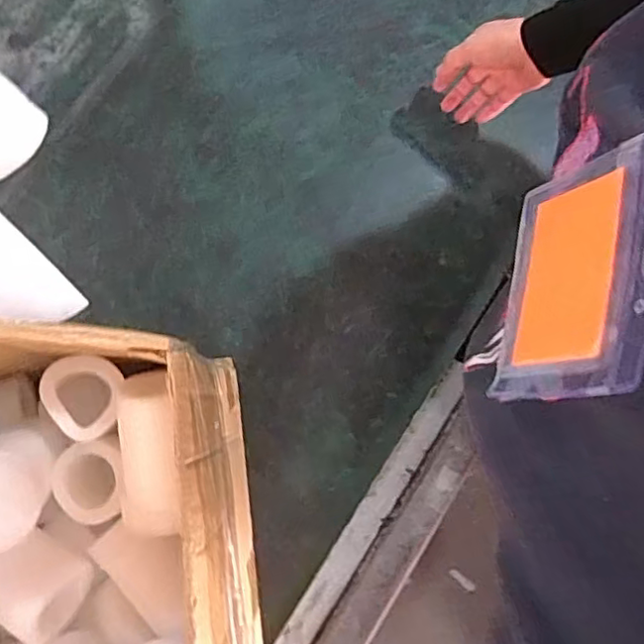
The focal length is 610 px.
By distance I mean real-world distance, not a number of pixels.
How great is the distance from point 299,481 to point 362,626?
152 millimetres

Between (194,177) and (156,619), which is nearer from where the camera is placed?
(156,619)

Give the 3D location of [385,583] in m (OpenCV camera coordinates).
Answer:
(0.064, 0.267, 0.666)

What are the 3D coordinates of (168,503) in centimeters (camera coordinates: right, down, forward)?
(-11.0, 12.8, 44.2)

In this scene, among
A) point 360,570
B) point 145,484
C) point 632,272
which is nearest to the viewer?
point 632,272

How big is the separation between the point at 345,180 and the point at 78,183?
32.1 centimetres

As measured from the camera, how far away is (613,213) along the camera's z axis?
0.243m

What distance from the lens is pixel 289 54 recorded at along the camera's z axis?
740mm

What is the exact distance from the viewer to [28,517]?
1.469 ft

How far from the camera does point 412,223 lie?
725mm

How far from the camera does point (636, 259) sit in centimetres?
22.1

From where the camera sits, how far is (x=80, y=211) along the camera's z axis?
27.66 inches

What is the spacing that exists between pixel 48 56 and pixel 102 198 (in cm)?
20.3

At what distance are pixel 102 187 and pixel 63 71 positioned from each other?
16.4 centimetres

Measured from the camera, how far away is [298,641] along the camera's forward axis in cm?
65.8

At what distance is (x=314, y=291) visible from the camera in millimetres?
705

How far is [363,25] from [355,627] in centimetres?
68.7

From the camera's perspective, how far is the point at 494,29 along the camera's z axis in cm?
59.8

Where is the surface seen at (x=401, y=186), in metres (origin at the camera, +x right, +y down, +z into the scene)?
(0.094, -0.164, 0.730)

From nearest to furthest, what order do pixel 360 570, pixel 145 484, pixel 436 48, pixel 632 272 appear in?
1. pixel 632 272
2. pixel 145 484
3. pixel 360 570
4. pixel 436 48

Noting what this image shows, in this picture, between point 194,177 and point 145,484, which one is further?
point 194,177

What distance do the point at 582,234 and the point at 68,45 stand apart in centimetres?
71.0
